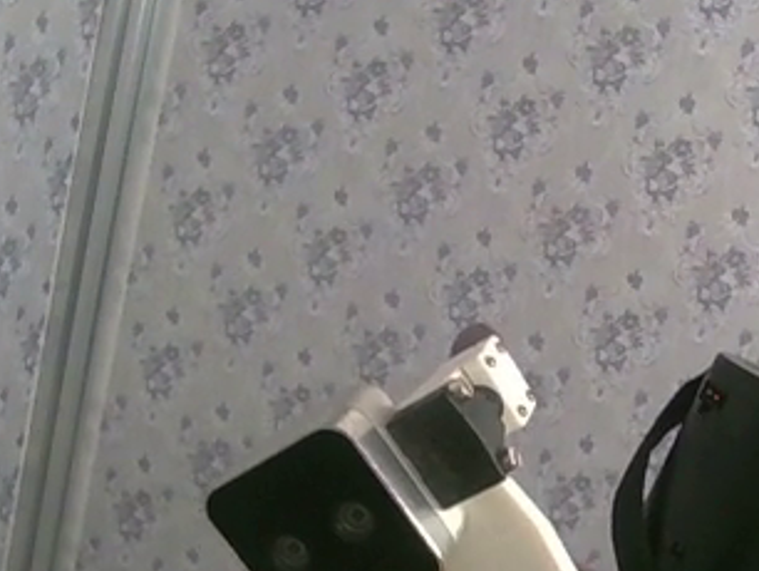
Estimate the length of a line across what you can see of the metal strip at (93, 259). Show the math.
Real size ≈ 5.2 cm
Opposite edges: (57, 253), (125, 266)
Apparent size = √((125 − 57)² + (266 − 253)²) = 69 px
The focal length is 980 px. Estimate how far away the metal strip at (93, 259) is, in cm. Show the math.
Depth = focal length × real size / apparent size = 980 × 5.2 / 69 = 73.9 cm
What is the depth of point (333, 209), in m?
0.750
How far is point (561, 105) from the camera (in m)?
0.703
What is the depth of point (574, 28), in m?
0.691
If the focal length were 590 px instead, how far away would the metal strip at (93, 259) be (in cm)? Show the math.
Depth = focal length × real size / apparent size = 590 × 5.2 / 69 = 44.5 cm
